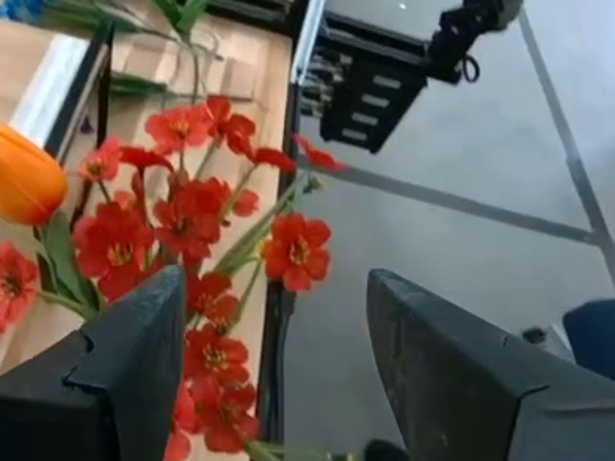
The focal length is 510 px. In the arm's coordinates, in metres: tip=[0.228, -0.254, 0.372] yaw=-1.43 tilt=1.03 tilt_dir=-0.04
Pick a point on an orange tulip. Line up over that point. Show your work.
Orange tulip: at (16, 176)
Where the gripper would land: (180, 428)
Offset right in the image ≈ -0.078 m
Offset up in the image ≈ 0.078 m
Image right, in the arm's axes = (cos(yaw), sin(yaw)) = (cos(-1.43), sin(-1.43)) = (0.140, -0.990)
Image up, in the arm's axes = (-sin(yaw), cos(yaw)) = (0.990, 0.140)
Move = offset right × image right + offset up × image up = -0.078 × (0.140, -0.990) + 0.078 × (0.990, 0.140) = (0.066, 0.088) m
New position = tip + move = (0.228, -0.254) + (0.066, 0.088) = (0.294, -0.166) m
Length of the move = √(0.066² + 0.088²) = 0.110 m
Lined up before moving (within 0.02 m)? 0.110 ≥ 0.02, so no
